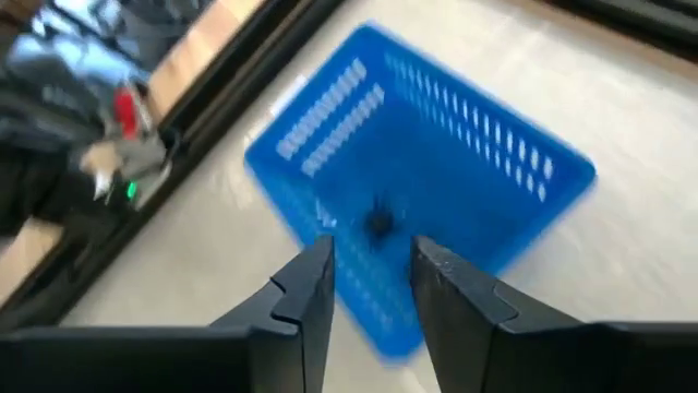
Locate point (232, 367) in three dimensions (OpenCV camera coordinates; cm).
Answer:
(-1.1, 1.7, 3.4)

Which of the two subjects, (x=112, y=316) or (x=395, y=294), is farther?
(x=112, y=316)

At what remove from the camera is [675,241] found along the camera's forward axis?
0.532 feet

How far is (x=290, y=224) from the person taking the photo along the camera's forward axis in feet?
0.639

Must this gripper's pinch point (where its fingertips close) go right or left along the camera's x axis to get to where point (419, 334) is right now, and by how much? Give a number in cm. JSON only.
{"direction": "right", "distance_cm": 2.0}

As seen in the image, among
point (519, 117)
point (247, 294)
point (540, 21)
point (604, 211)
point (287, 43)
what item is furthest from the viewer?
point (287, 43)

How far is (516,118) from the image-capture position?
6.09 inches

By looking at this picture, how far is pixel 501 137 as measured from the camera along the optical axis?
17.4 cm

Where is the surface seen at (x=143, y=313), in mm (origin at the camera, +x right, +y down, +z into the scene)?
(-181, 106, 313)

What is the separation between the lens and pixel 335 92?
0.227 m

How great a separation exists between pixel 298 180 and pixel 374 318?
0.388 feet

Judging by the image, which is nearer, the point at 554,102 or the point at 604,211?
the point at 604,211

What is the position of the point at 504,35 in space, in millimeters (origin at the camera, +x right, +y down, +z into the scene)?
(106, -108, 238)

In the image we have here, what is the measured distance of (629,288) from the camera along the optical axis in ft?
0.539

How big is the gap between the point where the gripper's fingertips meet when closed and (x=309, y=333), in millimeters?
51

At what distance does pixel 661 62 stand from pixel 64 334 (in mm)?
263

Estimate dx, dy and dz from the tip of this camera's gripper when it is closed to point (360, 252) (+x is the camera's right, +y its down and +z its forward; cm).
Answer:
(-0.2, 1.6, 10.5)

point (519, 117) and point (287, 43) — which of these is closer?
point (519, 117)

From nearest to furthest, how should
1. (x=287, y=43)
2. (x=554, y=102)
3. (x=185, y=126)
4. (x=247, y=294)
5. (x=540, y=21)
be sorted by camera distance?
(x=554, y=102) < (x=540, y=21) < (x=247, y=294) < (x=287, y=43) < (x=185, y=126)

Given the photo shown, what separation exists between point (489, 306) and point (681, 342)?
3.1 centimetres

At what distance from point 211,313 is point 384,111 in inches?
8.04

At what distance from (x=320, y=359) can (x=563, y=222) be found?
0.164 metres

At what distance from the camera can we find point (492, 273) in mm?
142

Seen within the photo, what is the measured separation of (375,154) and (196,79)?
0.218m

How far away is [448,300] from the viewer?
0.258 feet

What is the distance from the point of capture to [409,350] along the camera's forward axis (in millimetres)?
146

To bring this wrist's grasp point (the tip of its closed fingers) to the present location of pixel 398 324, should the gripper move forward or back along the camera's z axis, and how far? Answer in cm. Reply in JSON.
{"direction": "forward", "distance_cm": 5.6}
